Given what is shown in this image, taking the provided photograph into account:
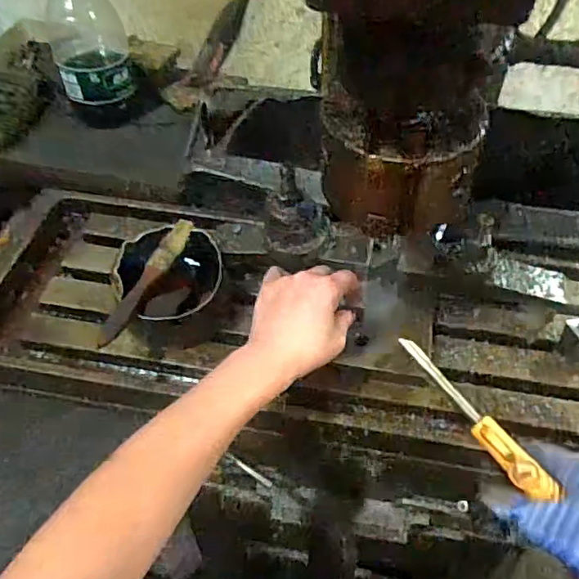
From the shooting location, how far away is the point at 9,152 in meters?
1.428

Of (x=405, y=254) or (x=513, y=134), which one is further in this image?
(x=513, y=134)

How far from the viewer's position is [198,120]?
82.5cm

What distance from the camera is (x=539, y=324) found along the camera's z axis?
21.28 inches

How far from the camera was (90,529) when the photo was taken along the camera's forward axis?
0.288 meters

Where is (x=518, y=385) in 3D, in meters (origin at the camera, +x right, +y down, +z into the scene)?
(0.211, 0.089, 0.504)

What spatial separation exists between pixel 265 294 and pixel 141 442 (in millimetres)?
168

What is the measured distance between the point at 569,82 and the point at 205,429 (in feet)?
5.158

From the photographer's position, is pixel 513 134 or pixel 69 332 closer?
pixel 69 332

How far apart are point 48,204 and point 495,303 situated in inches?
20.14

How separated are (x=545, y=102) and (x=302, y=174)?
1.346 meters

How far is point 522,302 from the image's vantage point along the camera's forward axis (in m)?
0.542

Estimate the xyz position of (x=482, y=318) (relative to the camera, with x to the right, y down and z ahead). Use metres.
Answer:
(0.193, 0.029, 0.553)

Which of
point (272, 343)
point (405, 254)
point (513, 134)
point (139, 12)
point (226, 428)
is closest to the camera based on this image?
point (226, 428)

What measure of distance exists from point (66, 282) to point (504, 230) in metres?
0.490

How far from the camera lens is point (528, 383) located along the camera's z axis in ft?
1.654

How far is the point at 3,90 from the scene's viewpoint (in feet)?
5.450

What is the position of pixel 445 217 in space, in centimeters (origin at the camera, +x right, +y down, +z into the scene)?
(15.0, -6.8, 53.9)

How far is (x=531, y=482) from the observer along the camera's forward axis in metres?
0.347

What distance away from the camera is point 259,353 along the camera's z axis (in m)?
0.409

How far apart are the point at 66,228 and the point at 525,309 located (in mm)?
506

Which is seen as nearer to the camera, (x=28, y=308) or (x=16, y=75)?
(x=28, y=308)

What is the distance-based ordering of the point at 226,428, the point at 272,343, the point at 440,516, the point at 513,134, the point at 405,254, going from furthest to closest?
the point at 513,134
the point at 440,516
the point at 405,254
the point at 272,343
the point at 226,428
